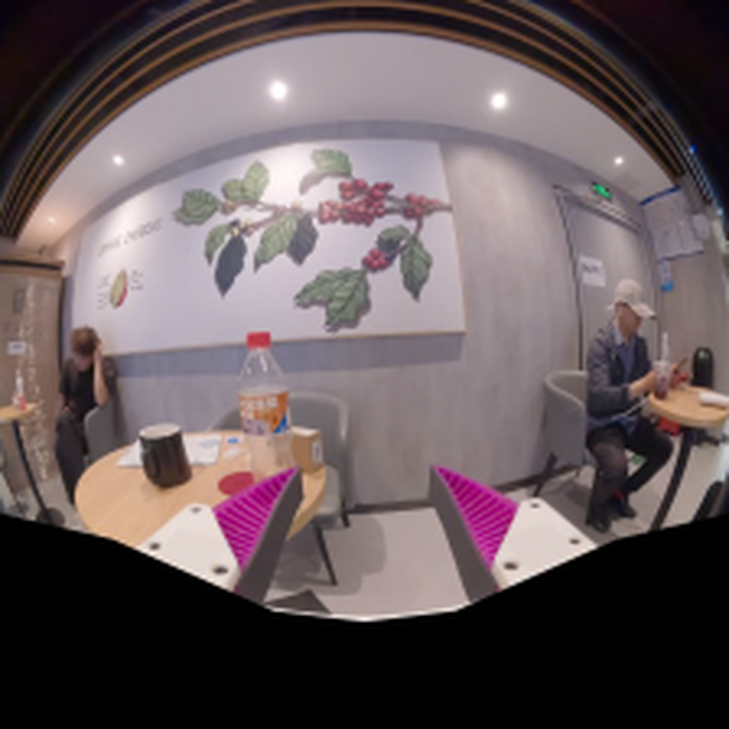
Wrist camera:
Q: which is nearer, pixel (408, 203) or the dark cup @ (164, 453)
Answer in JSON.
A: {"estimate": "dark cup @ (164, 453)"}
Q: Work out how far pixel (405, 141) is from the camera's viewpoint. Report lengths in metres. No need to be exact. Answer in JSON.
A: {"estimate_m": 1.3}
Q: How far away from the viewer does pixel (164, 317) sit, in metres? No need to be exact. Answer in JSON.
A: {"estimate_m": 1.4}
Q: I'm wondering how far pixel (431, 284) is from the dark cup @ (164, 453). Report lengths in metres. No need to be exact. Answer in JSON.
A: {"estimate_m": 1.4}
